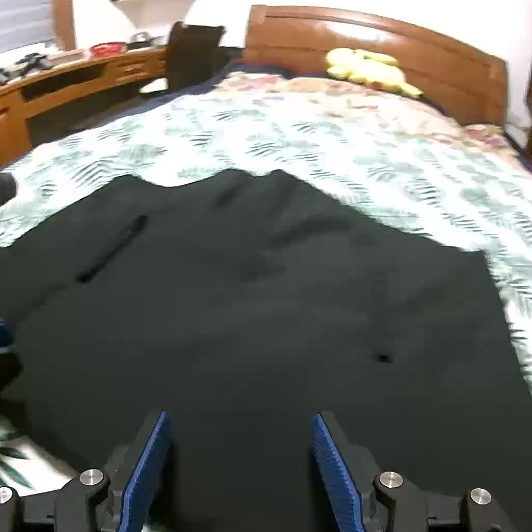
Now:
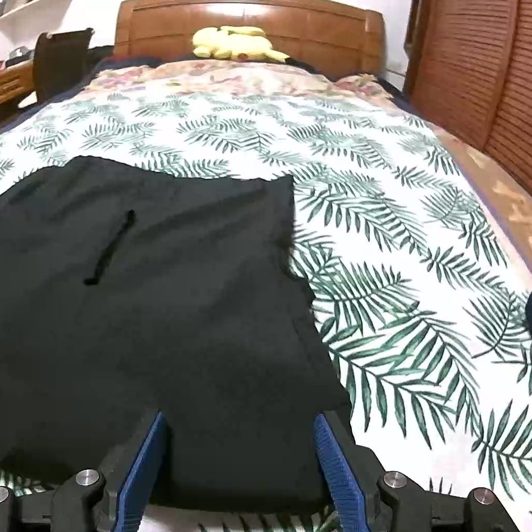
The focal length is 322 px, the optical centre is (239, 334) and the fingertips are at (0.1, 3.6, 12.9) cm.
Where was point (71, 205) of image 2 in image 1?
[290, 231]
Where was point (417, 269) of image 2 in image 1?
out of view
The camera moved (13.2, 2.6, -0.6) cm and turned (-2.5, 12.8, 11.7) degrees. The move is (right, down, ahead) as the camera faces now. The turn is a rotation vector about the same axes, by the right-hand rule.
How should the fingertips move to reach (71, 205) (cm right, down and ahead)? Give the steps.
Same point in image 1: (290, 231)
Lens distortion: too large to triangulate
Depth ≈ 26.1 cm
Right of the camera ≈ -16.2 cm
Down from the camera ≈ -12.4 cm
From the fingertips = (right, down, depth) - fingertips = (-16.2, -12.4, 26.1) - (0.1, 3.6, 12.9) = (-16.3, -16.0, 13.2) cm
Would the fingertips close on that exact spot? no
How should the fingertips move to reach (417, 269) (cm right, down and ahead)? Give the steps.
Same point in image 1: out of view, so can't triangulate
Depth ≈ 27.6 cm
Right of the camera ≈ 17.4 cm
Down from the camera ≈ -6.3 cm
From the fingertips = (right, down, depth) - fingertips = (17.4, -6.3, 27.6) - (0.1, 3.6, 12.9) = (17.3, -9.9, 14.7) cm
Would the fingertips close on that exact spot? no
